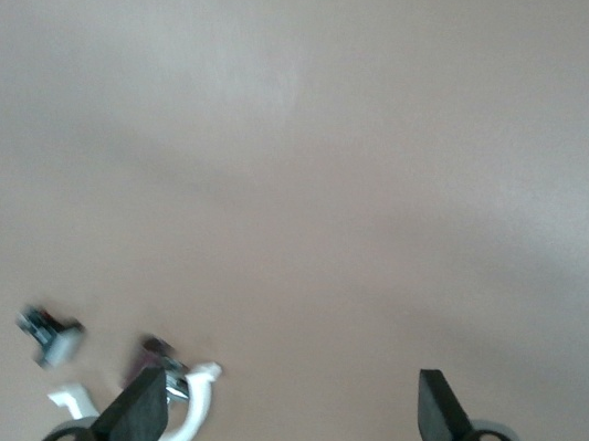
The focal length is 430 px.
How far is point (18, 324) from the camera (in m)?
0.48
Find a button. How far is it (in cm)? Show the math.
Position in the image: (52, 334)
Edge pixels: (41, 308), (67, 359)
Size in pixels = √((67 − 41)² + (359 − 308)²) = 57 px
Physical size ≈ 6.6 cm
Depth = focal length × physical size ÷ size in pixels = 430 × 6.6 ÷ 57 = 49.8 cm
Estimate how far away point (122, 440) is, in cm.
11.7
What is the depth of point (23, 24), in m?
0.43
